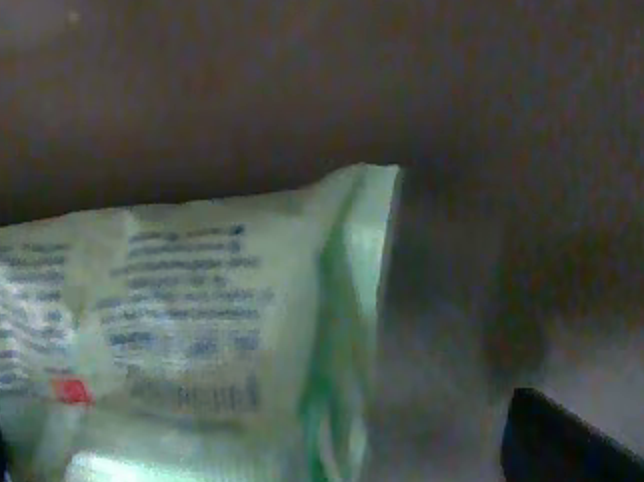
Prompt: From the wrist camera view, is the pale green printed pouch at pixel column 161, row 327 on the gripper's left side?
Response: Yep

